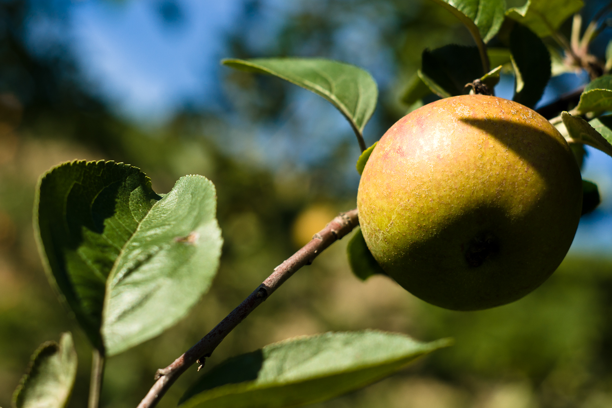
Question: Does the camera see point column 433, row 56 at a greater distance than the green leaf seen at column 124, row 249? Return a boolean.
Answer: True

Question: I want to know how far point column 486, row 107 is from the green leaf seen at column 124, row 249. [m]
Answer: 0.12

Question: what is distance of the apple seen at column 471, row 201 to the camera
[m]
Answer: 0.16

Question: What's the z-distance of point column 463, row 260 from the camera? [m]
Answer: 0.17

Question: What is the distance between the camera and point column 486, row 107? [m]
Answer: 0.17

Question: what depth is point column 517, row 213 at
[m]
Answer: 0.16

